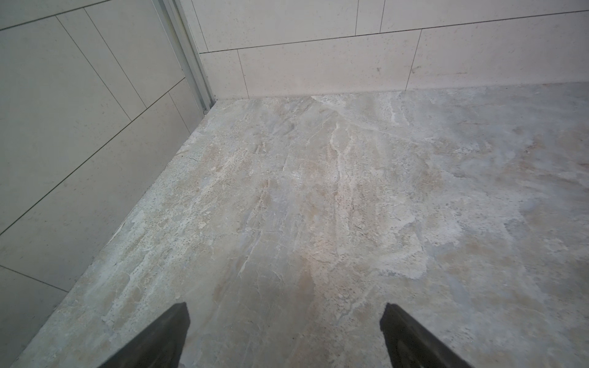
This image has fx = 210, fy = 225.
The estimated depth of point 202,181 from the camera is 27.0 centimetres.
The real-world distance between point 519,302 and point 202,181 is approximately 31.0 centimetres.
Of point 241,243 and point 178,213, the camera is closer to point 241,243.
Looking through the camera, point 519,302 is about 13.9 centimetres away.
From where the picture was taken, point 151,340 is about 6.8 centimetres away.
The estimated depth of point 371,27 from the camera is 31.9 centimetres.
